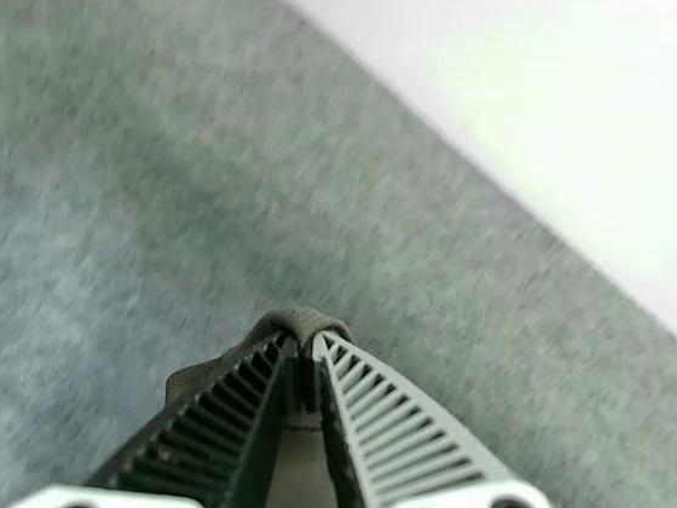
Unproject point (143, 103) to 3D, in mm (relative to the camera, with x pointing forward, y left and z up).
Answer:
(307, 110, 85)

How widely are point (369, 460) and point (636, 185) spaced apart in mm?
310

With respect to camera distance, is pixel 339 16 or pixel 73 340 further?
pixel 339 16

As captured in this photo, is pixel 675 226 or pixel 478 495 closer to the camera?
pixel 478 495

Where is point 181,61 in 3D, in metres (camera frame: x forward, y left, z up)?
(0.324, 0.092, 0.114)

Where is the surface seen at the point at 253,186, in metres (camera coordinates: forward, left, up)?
(0.312, 0.049, 0.038)

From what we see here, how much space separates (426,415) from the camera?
0.095 metres

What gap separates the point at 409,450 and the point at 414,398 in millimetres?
13

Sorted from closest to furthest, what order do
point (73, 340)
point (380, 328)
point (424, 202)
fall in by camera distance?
point (73, 340), point (380, 328), point (424, 202)

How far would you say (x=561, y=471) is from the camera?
0.315 m

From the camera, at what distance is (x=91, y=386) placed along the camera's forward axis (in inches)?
9.91

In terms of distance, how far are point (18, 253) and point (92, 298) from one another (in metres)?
0.040

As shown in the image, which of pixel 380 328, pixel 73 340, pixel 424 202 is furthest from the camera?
pixel 424 202

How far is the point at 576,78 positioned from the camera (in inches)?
12.23

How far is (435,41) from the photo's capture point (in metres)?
0.335

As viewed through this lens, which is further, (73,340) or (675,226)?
(675,226)

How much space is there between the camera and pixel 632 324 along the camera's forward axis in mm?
369

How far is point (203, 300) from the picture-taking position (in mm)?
281

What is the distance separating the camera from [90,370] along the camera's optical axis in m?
0.254

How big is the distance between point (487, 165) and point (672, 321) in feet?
0.537

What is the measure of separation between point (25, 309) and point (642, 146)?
337 millimetres

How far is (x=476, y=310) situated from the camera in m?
0.333

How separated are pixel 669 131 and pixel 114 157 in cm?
30.2
